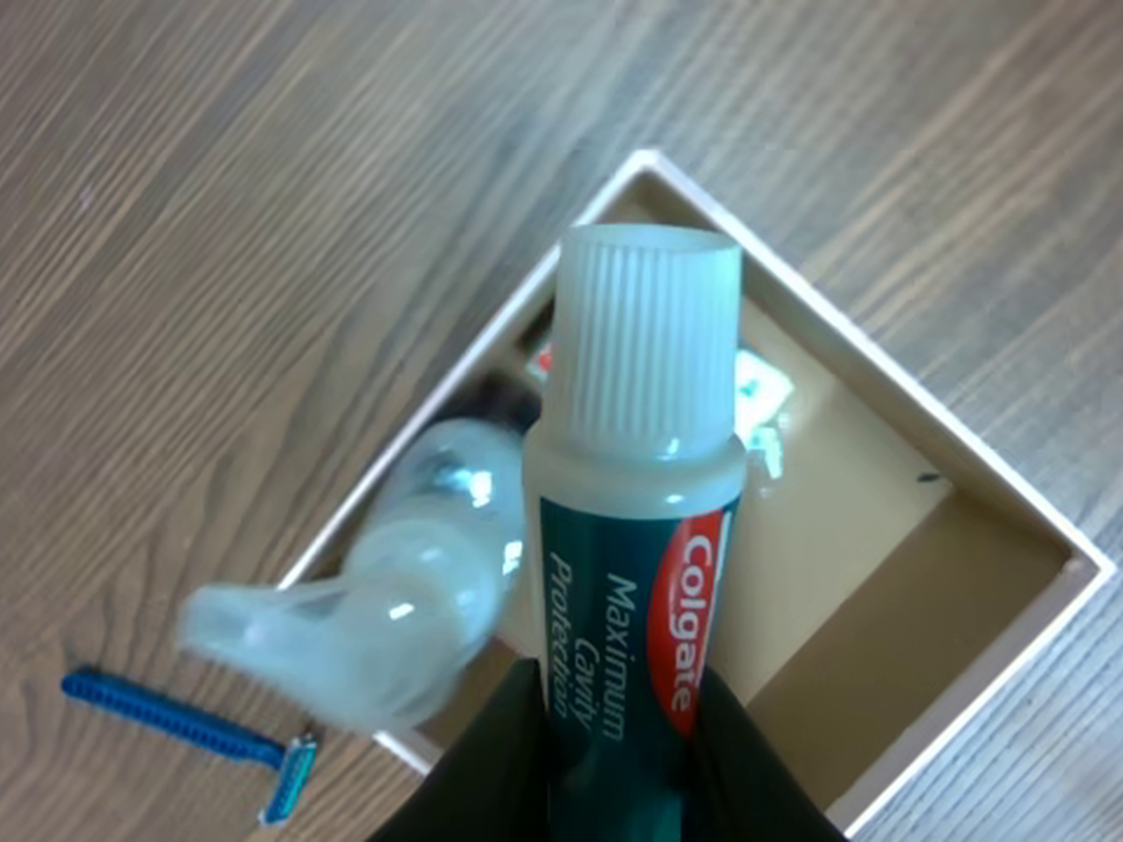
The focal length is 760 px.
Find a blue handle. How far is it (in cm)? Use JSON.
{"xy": [87, 686], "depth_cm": 33.2}
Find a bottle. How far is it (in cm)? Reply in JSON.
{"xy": [632, 454], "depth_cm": 6.8}
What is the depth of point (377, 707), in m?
0.16
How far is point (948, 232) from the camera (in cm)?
30.7
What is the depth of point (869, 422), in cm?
31.9
